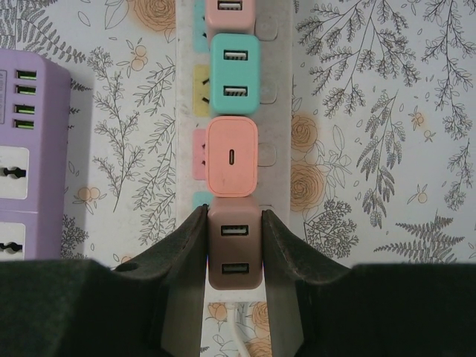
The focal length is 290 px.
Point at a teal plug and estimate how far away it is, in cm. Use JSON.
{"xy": [235, 53], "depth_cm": 14.4}
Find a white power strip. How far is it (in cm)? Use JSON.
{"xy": [271, 119], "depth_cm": 19.2}
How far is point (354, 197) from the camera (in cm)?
23.5
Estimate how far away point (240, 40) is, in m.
0.143
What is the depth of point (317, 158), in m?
0.231
